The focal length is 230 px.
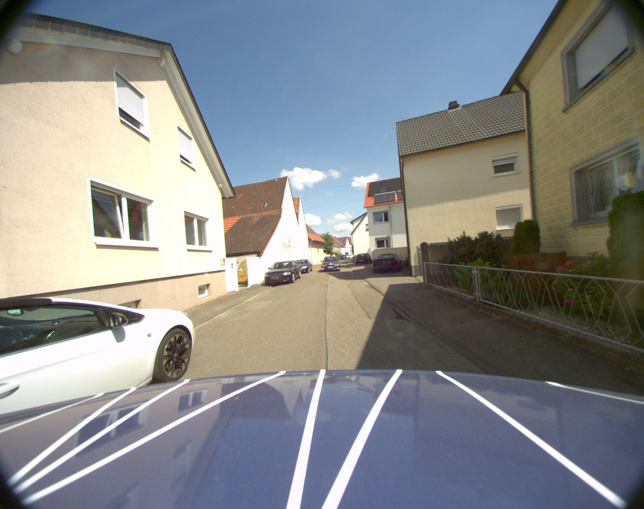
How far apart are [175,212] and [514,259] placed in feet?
34.3

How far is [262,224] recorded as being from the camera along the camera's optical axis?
19.8m

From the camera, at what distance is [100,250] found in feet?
16.0

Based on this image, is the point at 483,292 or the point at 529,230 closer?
the point at 483,292

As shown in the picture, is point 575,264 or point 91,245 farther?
point 575,264

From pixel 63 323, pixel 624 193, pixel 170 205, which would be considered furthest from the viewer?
pixel 170 205

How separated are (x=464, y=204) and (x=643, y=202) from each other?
7667 mm

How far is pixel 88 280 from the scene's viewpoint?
4.66 m

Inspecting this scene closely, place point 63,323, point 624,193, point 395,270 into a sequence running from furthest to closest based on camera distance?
point 395,270, point 624,193, point 63,323

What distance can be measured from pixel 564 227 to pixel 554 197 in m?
0.89

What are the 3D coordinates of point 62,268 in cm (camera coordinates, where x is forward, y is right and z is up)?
(420, -485, -22)

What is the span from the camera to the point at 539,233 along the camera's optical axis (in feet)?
19.7

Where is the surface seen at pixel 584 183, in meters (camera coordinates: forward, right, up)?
(5.40, 6.23, 1.75)

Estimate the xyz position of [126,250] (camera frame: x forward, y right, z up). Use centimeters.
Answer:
(568, -494, 16)

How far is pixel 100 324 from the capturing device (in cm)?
238

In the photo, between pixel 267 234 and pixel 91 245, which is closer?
pixel 91 245

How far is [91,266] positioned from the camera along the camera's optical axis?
15.5 feet

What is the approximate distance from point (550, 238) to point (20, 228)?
465 inches

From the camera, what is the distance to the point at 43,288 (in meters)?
3.90

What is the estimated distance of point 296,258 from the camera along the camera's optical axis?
88.4 ft

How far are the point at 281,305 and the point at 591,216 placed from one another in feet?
28.8

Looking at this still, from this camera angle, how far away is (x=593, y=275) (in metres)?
3.88

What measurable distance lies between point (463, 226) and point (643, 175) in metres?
7.61
